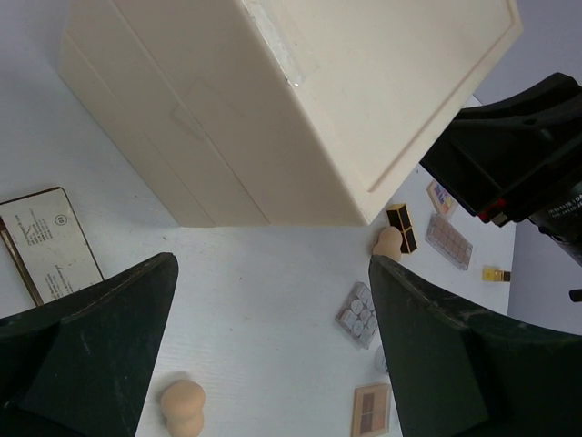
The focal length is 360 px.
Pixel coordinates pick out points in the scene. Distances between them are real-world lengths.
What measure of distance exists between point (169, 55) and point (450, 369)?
0.178 meters

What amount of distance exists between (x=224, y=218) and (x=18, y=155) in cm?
17.2

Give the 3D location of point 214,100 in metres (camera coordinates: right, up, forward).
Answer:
(-0.035, 0.060, 0.177)

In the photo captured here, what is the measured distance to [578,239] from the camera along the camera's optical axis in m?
0.250

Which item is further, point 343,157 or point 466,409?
point 343,157

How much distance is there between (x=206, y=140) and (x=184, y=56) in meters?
0.051

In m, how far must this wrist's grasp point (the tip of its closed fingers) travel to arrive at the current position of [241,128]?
0.071

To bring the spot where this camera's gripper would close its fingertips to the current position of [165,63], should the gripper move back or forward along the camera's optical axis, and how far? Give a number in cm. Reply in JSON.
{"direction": "forward", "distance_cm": 3.4}

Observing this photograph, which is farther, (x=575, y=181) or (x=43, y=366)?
(x=575, y=181)

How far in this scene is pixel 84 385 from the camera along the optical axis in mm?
84

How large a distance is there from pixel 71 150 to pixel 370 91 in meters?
0.259

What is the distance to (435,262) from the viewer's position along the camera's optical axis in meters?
0.609

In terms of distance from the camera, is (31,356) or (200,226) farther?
(200,226)

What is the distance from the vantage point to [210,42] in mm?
150

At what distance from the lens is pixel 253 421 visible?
39.7 cm

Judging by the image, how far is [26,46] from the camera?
28.4 cm

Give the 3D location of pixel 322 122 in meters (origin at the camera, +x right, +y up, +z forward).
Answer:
(0.016, 0.041, 0.148)

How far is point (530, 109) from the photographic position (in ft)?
0.793

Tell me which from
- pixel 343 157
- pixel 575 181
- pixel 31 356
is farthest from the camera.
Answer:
pixel 575 181

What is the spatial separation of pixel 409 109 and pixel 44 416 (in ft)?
0.609

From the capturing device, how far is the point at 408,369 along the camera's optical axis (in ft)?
0.338

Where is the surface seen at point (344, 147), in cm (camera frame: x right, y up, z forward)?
(2.6, 3.2, 15.5)

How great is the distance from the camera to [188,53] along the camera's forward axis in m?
0.165

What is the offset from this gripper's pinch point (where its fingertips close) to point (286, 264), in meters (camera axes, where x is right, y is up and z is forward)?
(0.009, -0.034, 0.280)

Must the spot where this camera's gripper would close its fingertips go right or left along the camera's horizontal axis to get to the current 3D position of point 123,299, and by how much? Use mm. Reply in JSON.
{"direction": "left", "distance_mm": 42}

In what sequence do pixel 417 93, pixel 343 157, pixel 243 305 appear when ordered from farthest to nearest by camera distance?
pixel 243 305 → pixel 417 93 → pixel 343 157
